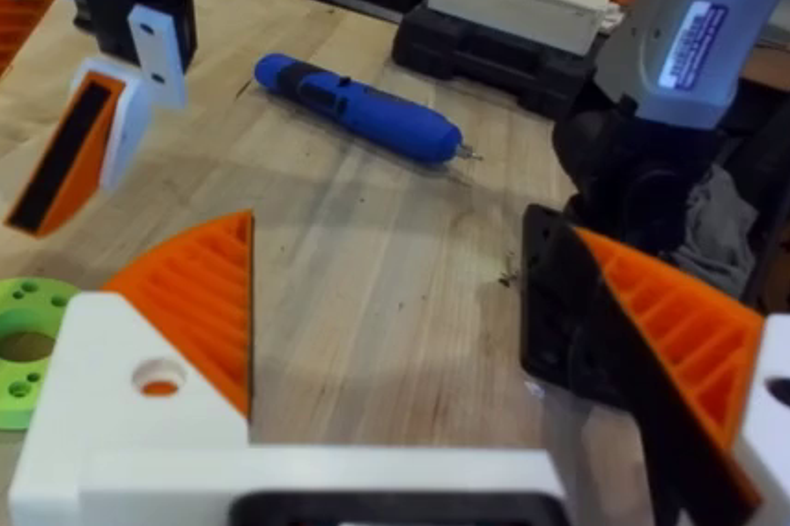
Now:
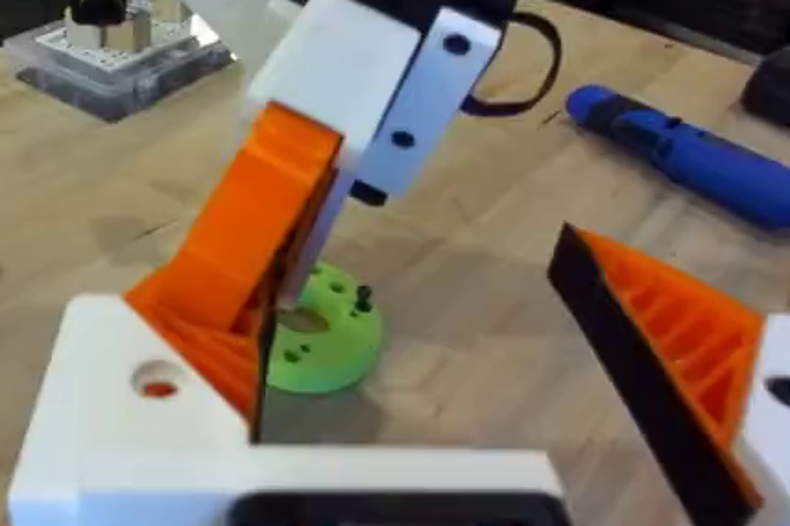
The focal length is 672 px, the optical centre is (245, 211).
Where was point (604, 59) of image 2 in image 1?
[281, 29]
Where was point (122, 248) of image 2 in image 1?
out of view
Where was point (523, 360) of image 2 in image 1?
[255, 330]
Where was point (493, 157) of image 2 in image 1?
[198, 134]
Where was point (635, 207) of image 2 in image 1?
[327, 162]
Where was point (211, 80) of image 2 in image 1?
out of view
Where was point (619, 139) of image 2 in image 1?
[304, 102]
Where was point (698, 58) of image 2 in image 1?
[354, 20]
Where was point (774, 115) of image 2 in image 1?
[416, 65]
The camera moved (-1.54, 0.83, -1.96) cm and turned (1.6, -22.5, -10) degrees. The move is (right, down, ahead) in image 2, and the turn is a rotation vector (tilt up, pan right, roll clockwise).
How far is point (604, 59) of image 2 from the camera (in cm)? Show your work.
Same point in image 1: (281, 29)
Lens distortion: small
Without the rotation = (281, 29) rotated by (-1.6, 22.5, 10) degrees = (599, 64)
Parallax in x = 599 - 604 = -5 px, too small to triangulate
Depth: about 72.0 cm
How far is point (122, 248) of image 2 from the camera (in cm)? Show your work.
Same point in image 1: out of view, so can't triangulate
Depth: about 41.7 cm
